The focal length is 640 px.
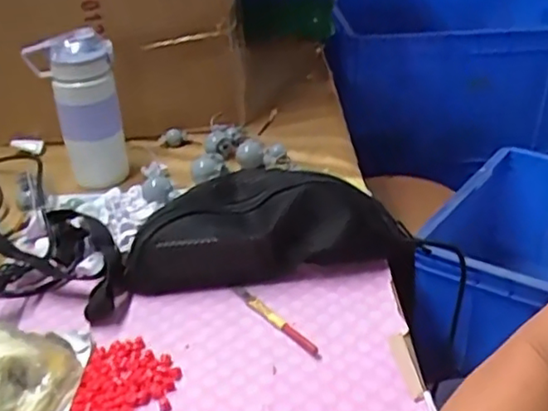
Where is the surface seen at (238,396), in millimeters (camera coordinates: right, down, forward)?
(-29, 153, 510)

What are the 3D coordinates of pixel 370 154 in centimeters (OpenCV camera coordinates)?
(21.3, -11.2, 141.0)

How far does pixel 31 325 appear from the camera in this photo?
616mm

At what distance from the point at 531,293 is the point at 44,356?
651mm

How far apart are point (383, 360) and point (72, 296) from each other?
325mm

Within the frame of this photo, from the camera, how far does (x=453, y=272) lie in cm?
92.7

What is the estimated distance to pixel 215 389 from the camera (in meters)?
0.517

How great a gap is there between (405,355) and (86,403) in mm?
262

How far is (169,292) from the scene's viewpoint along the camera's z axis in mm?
640

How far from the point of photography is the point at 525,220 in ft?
4.230

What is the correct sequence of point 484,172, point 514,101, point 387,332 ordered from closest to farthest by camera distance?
point 387,332 < point 484,172 < point 514,101

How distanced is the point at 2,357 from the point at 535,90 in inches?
61.53

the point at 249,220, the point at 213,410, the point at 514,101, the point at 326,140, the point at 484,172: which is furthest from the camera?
the point at 514,101

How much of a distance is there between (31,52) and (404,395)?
698mm

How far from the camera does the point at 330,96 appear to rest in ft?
3.801

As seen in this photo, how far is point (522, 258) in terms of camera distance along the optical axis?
1.289 meters

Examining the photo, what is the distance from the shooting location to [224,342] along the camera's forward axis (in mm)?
564

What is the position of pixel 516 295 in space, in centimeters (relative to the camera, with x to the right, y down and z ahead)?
(33.5, 12.4, 89.0)

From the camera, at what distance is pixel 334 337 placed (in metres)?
0.566

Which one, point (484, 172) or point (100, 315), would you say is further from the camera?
point (484, 172)

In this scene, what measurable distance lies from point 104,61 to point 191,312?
16.86 inches

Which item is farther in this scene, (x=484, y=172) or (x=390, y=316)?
(x=484, y=172)
